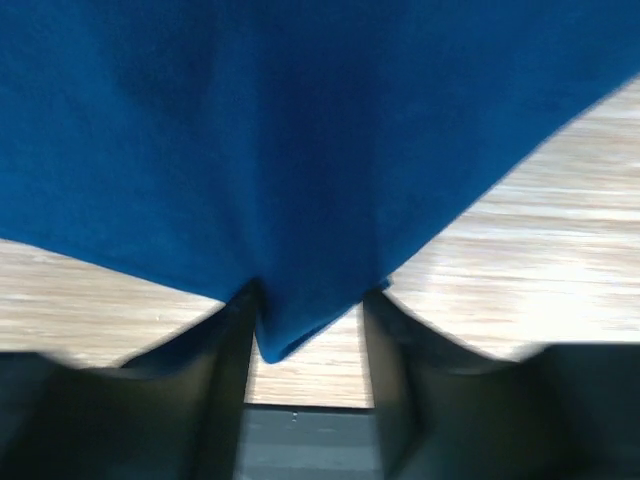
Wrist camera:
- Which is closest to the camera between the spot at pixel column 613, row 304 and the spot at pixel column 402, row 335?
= spot at pixel column 402, row 335
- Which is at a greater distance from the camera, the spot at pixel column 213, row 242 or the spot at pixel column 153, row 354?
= spot at pixel column 213, row 242
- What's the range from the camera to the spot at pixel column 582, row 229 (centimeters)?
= 13.3
